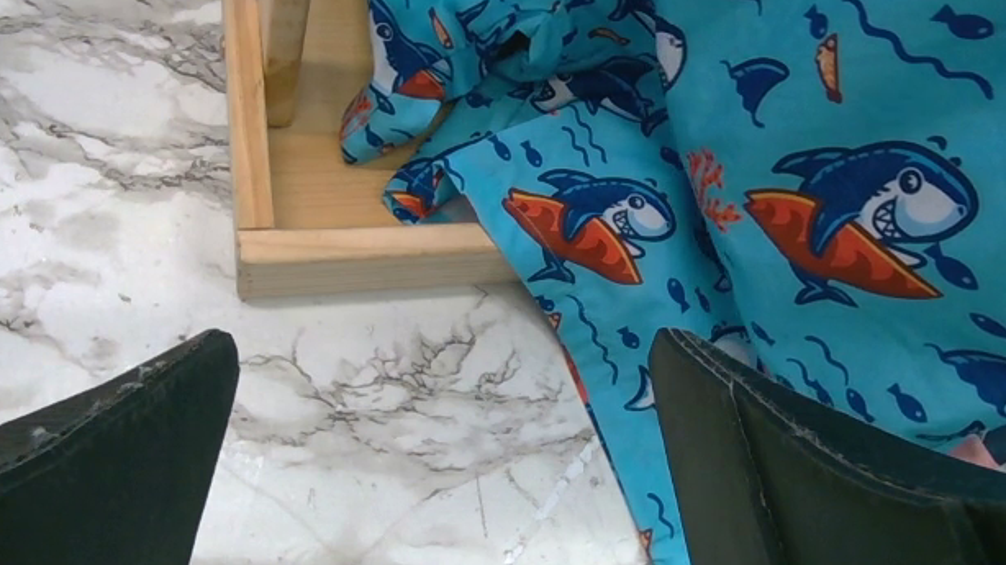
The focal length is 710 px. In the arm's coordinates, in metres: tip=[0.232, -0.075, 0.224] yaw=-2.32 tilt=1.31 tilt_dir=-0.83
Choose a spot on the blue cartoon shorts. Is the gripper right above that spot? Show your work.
Blue cartoon shorts: at (795, 66)
Where the gripper would land: (324, 473)
Offset right in the picture ≈ 0.149 m
Offset up in the picture ≈ 0.138 m
Picture right, in the arm's axes = (cos(yaw), sin(yaw)) = (cos(-2.32), sin(-2.32)) = (-0.681, -0.732)
Picture up, in the arm's axes = (-sin(yaw), cos(yaw)) = (0.732, -0.681)
Move = offset right × picture right + offset up × picture up = 0.149 × (-0.681, -0.732) + 0.138 × (0.732, -0.681) = (0.000, -0.203) m
Goal = tip + move = (0.232, -0.075) + (0.000, -0.203) = (0.232, -0.278) m
Length of the move = √(0.000² + (-0.203)²) = 0.203 m
Lined up (within 0.02 m)? 0.203 ≥ 0.02, so no
